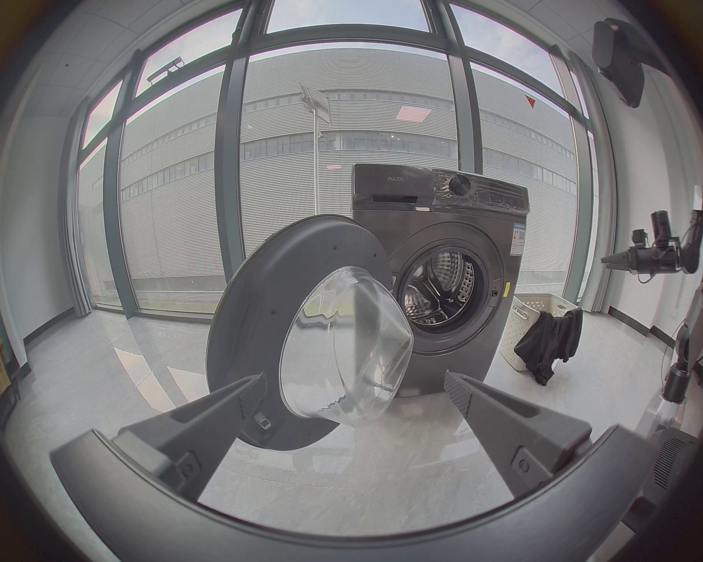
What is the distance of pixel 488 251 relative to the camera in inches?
19.82

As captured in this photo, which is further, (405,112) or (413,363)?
(405,112)

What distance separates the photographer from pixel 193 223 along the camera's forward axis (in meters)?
1.060

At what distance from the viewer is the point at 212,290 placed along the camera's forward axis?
48.13 inches

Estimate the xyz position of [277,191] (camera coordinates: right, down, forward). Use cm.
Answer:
(-44.0, -54.0, 103.2)

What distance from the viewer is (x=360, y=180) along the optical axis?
17.21 inches

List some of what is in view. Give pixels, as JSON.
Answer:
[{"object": "clothes", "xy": [548, 340]}, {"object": "machine", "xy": [447, 270]}]

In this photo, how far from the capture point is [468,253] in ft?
1.655

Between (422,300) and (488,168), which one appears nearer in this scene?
(422,300)

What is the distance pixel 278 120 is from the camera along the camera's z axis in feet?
2.912

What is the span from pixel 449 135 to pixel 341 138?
675 millimetres

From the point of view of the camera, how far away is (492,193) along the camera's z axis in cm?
44.1

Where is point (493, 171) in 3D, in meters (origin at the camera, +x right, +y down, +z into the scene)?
(0.940, -0.731, 0.965)

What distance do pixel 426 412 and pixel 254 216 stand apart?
4.442 feet

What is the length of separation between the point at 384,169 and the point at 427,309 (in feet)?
1.979

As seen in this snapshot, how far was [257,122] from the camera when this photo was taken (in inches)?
34.83

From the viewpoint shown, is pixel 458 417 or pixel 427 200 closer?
pixel 427 200

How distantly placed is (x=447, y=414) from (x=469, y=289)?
0.487 meters
